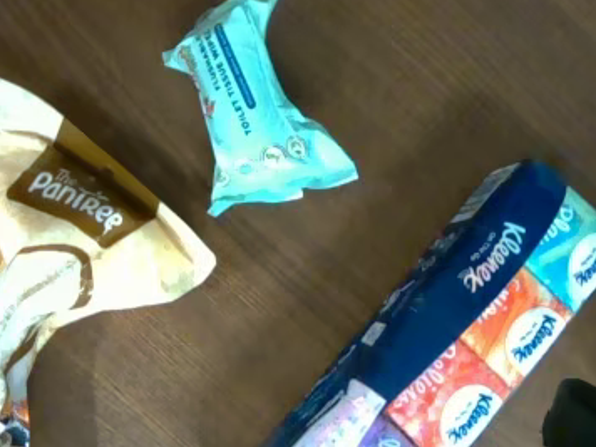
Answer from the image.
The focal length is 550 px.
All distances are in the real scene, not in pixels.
The direct distance between the spot at <375, 49> and the spot at <541, 123> works out to 5 inches.
Of the spot at <138, 133> and the spot at <580, 409>, the more remote from the camera is the spot at <138, 133>.
The depth of the spot at <541, 123> is 14 inches.
The range from the camera to the spot at <362, 278> is 13 inches.
The camera is separated from the spot at <131, 287> by 11 inches.
Relative to the camera, the spot at <34, 377> sits at a depth of 12 inches.
The estimated distance from the spot at <131, 287> to the spot at <580, 409> is 9 inches.
In the real scene, the spot at <34, 377> and the spot at <362, 278> are separated by 8 inches, point to point.
